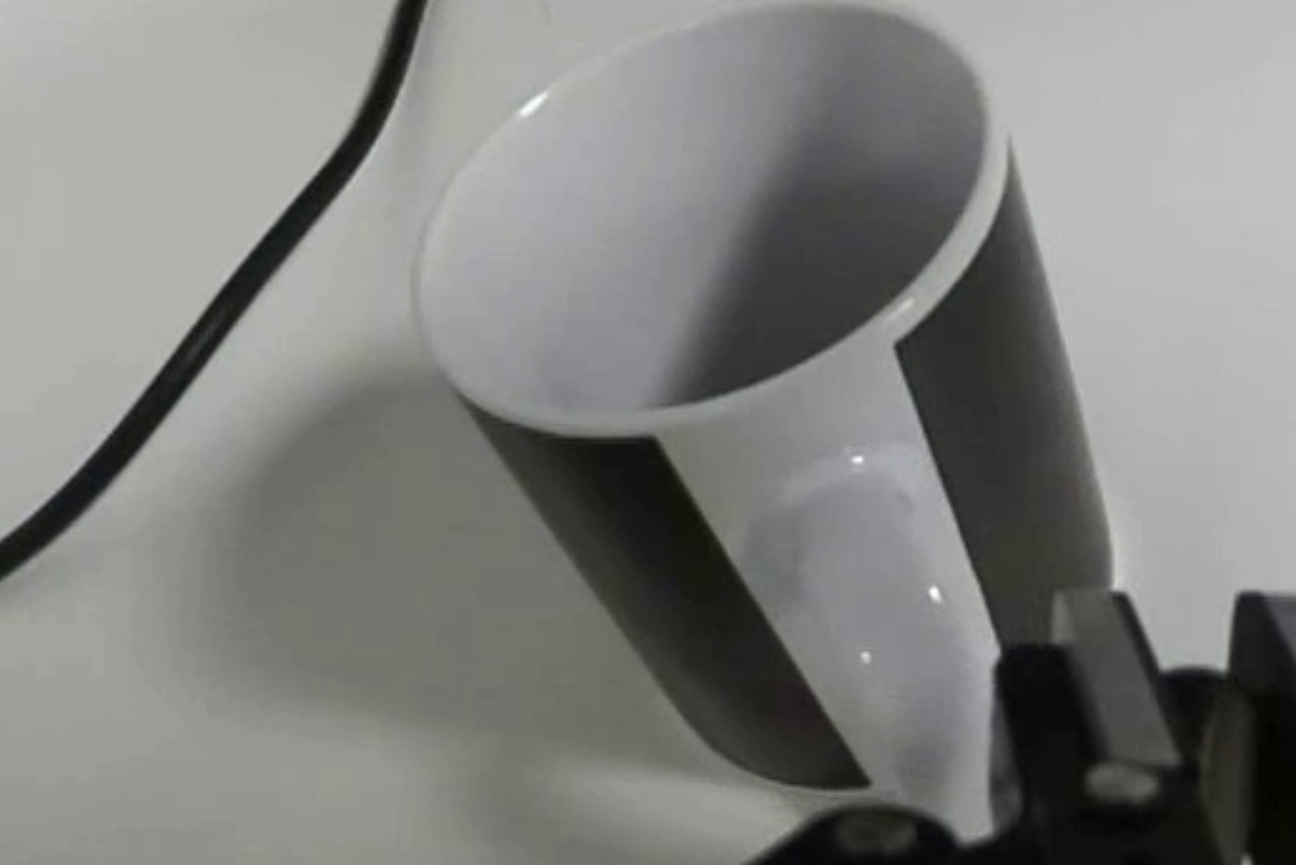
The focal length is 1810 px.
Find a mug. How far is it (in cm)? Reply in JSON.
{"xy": [728, 282], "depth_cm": 30.9}
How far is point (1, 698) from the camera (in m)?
0.378
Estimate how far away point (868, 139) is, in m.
0.288
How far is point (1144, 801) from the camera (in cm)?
12.5
